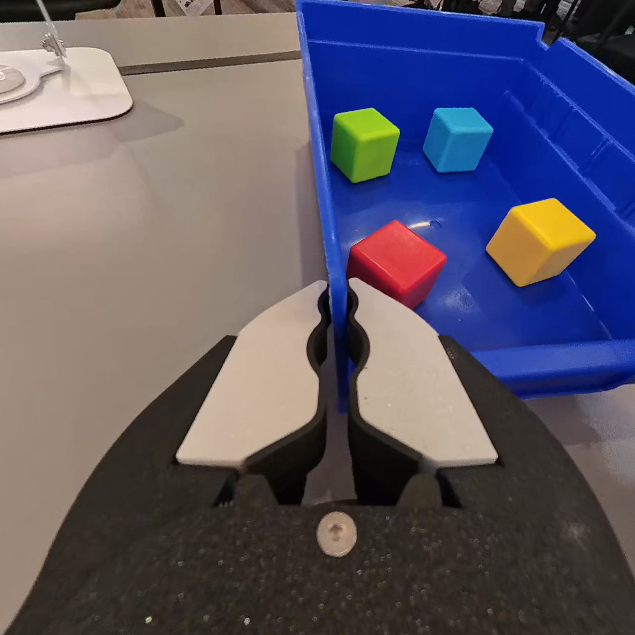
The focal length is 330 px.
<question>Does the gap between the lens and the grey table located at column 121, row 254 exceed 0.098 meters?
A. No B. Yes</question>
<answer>B</answer>
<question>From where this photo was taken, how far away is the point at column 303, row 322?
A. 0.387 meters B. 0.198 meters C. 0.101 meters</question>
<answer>C</answer>
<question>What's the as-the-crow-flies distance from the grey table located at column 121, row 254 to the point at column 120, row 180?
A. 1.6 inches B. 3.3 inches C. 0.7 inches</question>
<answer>B</answer>
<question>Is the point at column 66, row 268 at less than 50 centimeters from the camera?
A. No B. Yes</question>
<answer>B</answer>
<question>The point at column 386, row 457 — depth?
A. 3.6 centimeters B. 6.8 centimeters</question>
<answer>B</answer>
